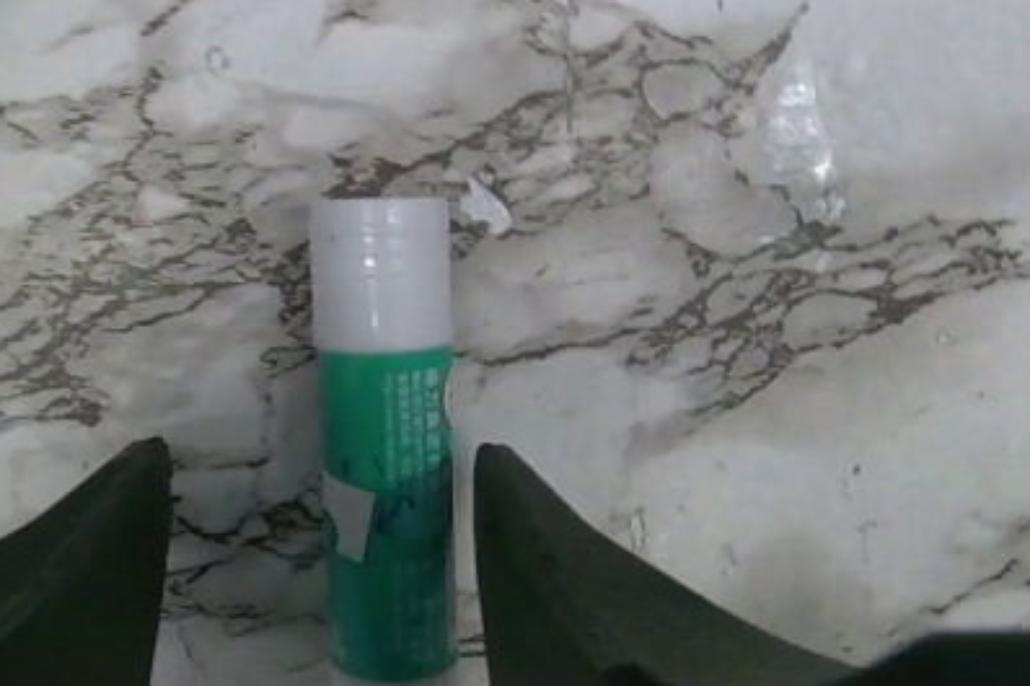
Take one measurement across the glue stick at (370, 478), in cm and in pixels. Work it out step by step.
Actual size: about 1.8 cm
Opposite edges: (322, 479), (452, 477)
Size in the image = sqrt((452 - 322)^2 + (479 - 477)^2) = 130 px
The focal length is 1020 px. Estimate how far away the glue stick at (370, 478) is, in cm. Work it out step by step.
Distance = focal length * actual size / size in the image = 1020 * 1.8 / 130 = 14.1 cm
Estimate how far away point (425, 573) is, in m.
0.14
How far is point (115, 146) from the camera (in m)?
0.15
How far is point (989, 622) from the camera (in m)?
0.17
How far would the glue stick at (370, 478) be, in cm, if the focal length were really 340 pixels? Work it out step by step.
Distance = focal length * actual size / size in the image = 340 * 1.8 / 130 = 4.7 cm
